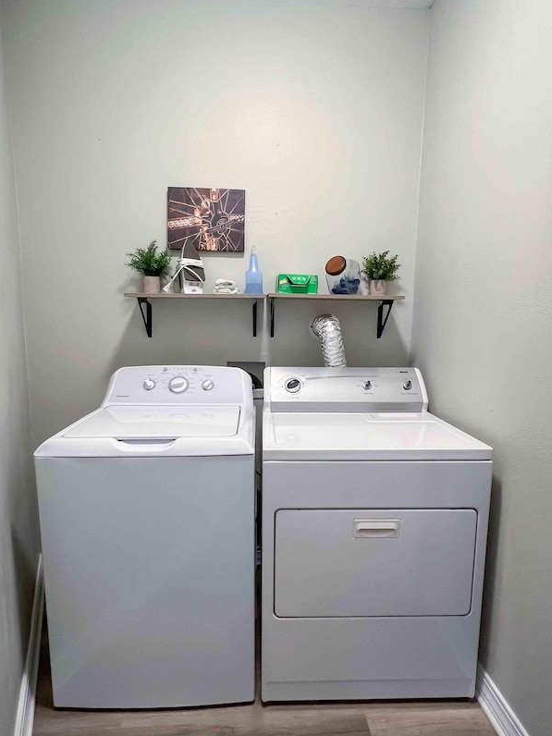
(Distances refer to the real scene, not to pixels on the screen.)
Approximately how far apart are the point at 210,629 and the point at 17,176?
1.87m

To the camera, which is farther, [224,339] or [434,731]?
[224,339]

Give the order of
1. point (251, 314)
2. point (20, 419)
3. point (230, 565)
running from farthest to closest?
point (251, 314) > point (20, 419) > point (230, 565)

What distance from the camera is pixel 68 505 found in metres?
1.10

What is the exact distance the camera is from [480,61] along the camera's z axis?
1350 millimetres

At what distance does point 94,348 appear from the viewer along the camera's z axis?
5.89 feet

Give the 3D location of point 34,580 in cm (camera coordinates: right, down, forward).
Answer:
(-95, 83, 155)

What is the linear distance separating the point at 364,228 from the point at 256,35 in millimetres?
902

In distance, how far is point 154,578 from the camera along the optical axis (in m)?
1.13

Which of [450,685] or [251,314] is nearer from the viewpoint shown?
[450,685]

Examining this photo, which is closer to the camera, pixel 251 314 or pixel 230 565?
pixel 230 565

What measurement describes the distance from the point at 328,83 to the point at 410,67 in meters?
0.37

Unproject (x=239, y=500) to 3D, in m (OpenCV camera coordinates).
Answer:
(-0.10, 0.38, 1.13)

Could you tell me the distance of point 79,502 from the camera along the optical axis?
1098 millimetres

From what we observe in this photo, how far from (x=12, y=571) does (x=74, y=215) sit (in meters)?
1.38

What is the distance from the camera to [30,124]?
5.42 ft

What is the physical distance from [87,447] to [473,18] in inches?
73.4

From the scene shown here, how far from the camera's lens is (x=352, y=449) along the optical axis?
3.73 feet

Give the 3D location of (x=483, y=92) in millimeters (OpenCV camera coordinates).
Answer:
(675, -898, 1328)

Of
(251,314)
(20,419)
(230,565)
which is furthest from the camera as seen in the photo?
(251,314)

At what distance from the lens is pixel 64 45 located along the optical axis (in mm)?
1639

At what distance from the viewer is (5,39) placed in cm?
161

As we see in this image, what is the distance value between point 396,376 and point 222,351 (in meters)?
0.78
